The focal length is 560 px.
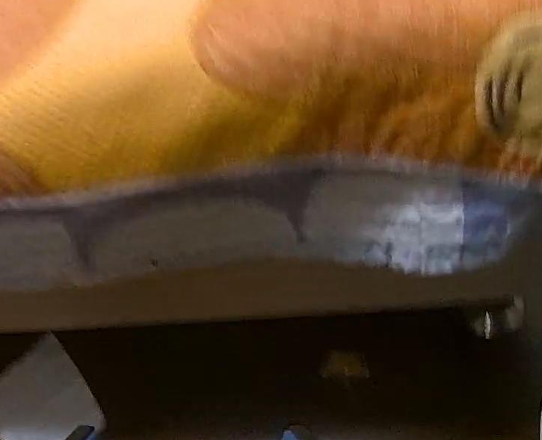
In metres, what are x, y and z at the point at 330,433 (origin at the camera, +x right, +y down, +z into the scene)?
(0.062, 0.208, 0.518)

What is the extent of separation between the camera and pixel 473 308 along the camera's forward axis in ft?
1.834

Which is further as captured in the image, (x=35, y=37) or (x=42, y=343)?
(x=42, y=343)

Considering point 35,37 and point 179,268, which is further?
point 179,268

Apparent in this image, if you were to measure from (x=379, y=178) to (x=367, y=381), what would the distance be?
31.7 cm

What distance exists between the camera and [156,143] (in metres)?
0.277

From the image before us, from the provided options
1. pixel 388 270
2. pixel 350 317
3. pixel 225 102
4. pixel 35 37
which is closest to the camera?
pixel 225 102

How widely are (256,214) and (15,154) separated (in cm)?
14.0

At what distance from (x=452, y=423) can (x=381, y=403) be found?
0.076 metres

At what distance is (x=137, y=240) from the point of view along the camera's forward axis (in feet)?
1.084

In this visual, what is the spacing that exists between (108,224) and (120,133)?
0.215ft

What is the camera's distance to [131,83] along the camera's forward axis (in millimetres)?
271

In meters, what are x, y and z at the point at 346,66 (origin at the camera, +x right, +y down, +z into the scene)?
(0.036, -0.073, 0.255)

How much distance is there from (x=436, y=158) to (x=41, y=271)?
25.9 centimetres

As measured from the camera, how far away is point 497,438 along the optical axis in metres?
0.483

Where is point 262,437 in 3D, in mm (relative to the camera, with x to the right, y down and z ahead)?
(-5, 217, 528)

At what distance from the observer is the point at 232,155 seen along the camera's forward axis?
0.921 feet

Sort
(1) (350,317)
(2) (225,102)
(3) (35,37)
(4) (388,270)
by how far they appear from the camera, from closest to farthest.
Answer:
(2) (225,102), (3) (35,37), (4) (388,270), (1) (350,317)

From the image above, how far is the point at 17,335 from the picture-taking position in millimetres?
655

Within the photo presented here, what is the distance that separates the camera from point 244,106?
10.47 inches

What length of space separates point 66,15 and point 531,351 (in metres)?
0.523

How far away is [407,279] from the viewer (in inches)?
14.08

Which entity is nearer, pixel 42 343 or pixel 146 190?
pixel 146 190
